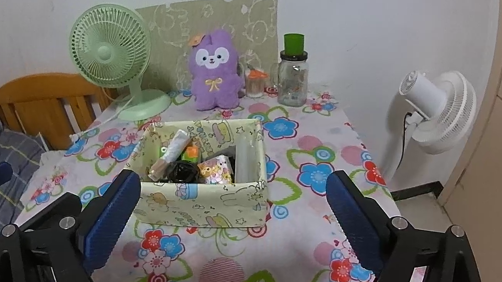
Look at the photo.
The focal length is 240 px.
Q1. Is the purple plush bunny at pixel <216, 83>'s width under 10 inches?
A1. yes

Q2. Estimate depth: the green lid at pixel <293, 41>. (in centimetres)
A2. 55 centimetres

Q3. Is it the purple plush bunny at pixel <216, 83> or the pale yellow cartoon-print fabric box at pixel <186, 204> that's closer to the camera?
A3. the pale yellow cartoon-print fabric box

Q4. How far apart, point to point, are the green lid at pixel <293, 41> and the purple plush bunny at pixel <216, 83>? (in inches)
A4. 9 inches

